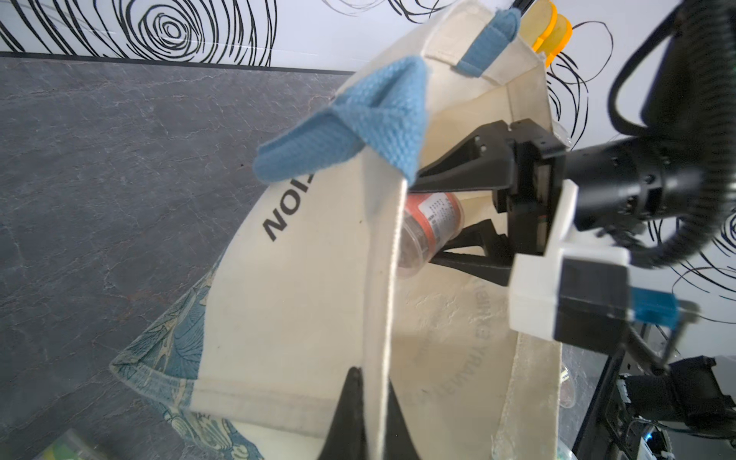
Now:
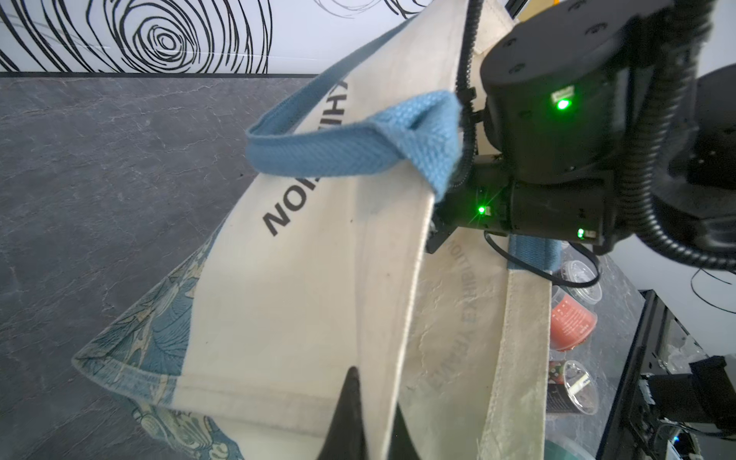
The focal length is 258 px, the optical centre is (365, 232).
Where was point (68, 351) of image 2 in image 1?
[70, 326]
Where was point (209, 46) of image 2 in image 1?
[213, 37]
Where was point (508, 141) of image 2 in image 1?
moved
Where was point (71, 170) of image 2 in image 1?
[76, 151]
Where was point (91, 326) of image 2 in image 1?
[92, 303]
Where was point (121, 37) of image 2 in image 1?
[127, 23]
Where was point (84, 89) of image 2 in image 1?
[88, 72]
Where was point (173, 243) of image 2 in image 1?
[174, 227]
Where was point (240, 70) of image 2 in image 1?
[244, 62]
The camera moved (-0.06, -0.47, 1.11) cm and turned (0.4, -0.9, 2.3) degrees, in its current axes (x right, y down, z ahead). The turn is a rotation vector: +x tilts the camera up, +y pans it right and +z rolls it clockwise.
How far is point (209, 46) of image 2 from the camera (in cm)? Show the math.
In image 1: (213, 37)
Lens distortion: small, but non-square pixels can throw off triangulation
Estimated depth ≈ 39.2 cm
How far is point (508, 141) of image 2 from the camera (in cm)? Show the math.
In image 1: it moved, so can't triangulate
Estimated depth ≈ 13.0 cm
